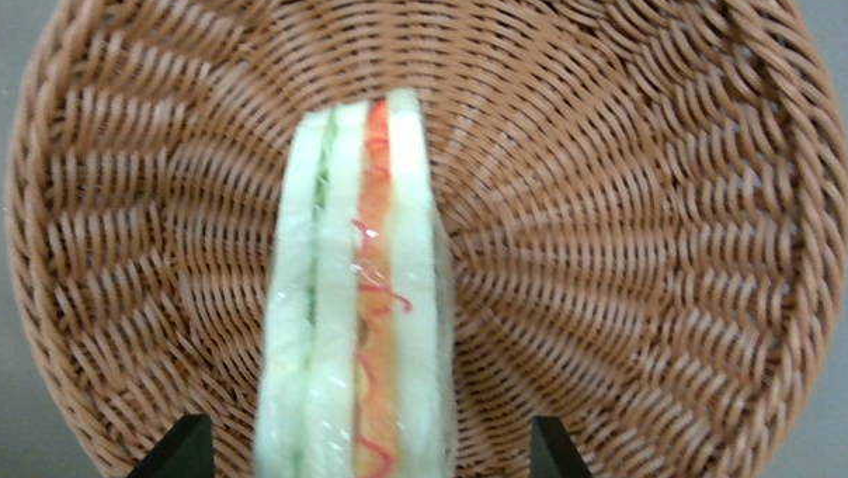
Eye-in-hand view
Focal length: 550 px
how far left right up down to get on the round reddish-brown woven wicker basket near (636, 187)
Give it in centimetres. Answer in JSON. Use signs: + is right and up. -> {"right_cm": 10.1, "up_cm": 6.8}
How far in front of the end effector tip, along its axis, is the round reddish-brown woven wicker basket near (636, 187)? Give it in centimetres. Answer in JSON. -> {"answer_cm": 6.6}
